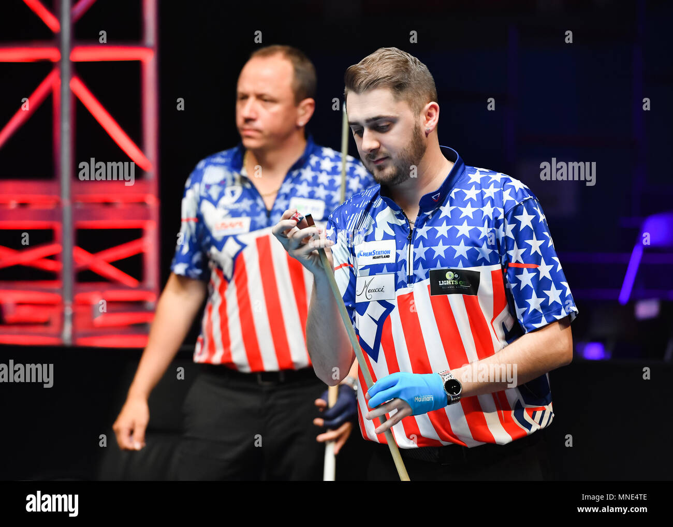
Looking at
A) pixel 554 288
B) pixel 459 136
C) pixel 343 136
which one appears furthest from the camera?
pixel 459 136

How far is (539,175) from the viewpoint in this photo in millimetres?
3172

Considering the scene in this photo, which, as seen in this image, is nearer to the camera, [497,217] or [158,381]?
[497,217]

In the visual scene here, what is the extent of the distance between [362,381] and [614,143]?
208cm

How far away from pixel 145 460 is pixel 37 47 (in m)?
1.90

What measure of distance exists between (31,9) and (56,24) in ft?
0.44

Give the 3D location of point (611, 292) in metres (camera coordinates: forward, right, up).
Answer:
(3.39, 1.28, -0.13)

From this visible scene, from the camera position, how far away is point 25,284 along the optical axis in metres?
3.37

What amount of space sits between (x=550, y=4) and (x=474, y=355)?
1.99 meters

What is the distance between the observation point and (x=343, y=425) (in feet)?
8.59

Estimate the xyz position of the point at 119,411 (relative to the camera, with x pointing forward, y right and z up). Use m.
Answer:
(3.16, -0.94, -0.64)

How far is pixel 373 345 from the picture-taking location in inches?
73.2

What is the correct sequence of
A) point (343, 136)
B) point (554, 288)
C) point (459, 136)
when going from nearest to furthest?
point (554, 288) < point (343, 136) < point (459, 136)

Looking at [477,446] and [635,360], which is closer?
[477,446]

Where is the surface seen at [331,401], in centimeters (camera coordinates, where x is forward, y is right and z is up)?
(259, -2, -49)

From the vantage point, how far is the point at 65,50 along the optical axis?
327 cm

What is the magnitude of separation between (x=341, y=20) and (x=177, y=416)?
1831 millimetres

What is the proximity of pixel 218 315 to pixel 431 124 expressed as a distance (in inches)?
50.3

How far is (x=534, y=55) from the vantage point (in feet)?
10.4

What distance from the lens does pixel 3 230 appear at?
338 centimetres

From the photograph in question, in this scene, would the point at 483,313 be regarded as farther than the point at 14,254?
No

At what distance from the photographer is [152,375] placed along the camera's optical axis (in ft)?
9.08

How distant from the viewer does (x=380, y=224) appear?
187 cm
